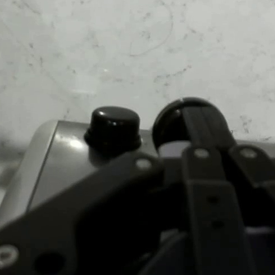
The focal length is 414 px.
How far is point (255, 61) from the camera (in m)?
0.256
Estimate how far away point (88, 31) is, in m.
0.248
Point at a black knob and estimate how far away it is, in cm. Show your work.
Position in the image: (116, 126)
Edge pixels: (85, 134), (138, 131)
Size in the image = sqrt((138 - 85)^2 + (134 - 131)^2) = 53 px
Actual size ≈ 2.7 cm
Depth = focal length * actual size / size in the image = 414 * 2.7 / 53 = 21.1 cm
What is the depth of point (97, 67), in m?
0.254
